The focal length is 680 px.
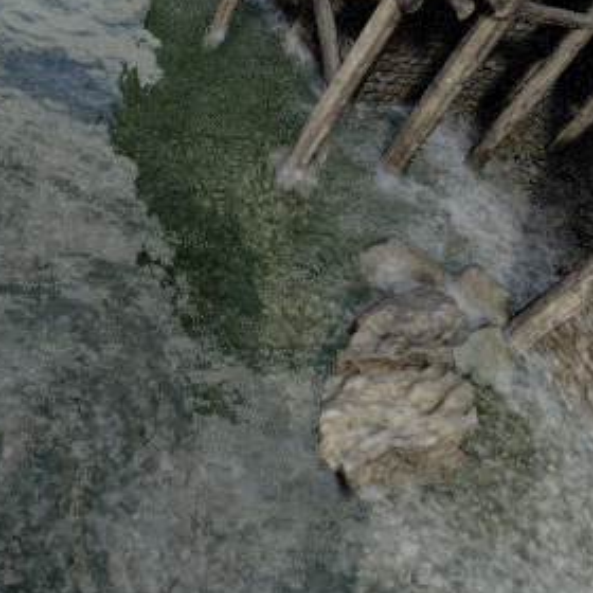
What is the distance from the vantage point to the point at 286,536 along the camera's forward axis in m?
9.31

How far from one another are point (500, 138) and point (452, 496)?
805 cm

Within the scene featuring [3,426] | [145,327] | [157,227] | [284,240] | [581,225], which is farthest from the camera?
[581,225]

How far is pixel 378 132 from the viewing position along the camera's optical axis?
51.6 ft

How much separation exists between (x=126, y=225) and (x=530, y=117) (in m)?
11.3

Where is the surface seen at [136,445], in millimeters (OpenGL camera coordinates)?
(-2184, -1948, -9161)

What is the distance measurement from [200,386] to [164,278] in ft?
6.61

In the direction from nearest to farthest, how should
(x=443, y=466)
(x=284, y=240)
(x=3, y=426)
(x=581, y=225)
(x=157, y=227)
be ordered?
(x=3, y=426) → (x=443, y=466) → (x=157, y=227) → (x=284, y=240) → (x=581, y=225)

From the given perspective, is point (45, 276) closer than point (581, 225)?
Yes

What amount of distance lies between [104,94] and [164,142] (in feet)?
5.75

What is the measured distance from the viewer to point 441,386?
9.51 m

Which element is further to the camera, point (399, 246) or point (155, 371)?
point (399, 246)

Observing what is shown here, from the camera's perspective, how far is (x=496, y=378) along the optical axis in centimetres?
1201

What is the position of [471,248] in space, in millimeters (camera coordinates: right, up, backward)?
(3380, 1043, -14056)

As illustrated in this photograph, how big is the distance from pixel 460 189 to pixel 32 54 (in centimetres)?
968

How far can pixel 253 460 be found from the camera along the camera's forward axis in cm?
975

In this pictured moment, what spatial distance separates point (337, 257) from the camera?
506 inches

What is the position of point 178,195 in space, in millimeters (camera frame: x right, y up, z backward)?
(-2223, 1909, -12296)

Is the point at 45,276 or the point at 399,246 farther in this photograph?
the point at 399,246

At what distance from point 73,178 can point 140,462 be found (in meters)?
5.31

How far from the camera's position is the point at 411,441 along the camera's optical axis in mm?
8924

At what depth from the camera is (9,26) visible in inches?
529

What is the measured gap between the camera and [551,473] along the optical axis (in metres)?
11.5
